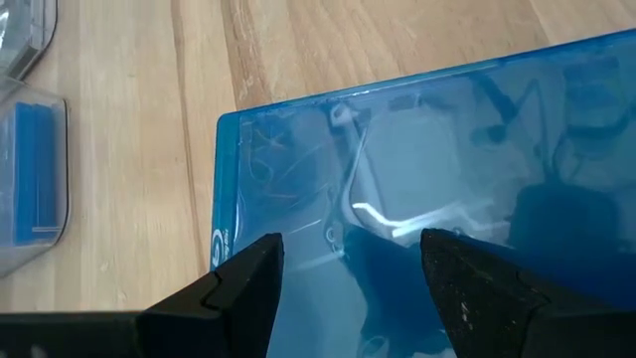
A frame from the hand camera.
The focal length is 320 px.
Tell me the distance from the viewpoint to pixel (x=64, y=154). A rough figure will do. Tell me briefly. Depth: 12 inches.
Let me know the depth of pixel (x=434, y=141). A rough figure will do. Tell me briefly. I'd say 4 inches.
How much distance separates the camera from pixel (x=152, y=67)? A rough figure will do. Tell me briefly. Approximately 9 inches.
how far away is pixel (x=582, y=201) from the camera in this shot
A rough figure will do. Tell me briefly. Depth: 4 inches.
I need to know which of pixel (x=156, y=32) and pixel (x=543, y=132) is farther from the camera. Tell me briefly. I'd go with pixel (x=156, y=32).
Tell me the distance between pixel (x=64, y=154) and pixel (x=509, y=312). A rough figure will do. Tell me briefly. roughly 14 inches
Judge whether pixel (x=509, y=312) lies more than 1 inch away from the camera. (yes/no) Yes
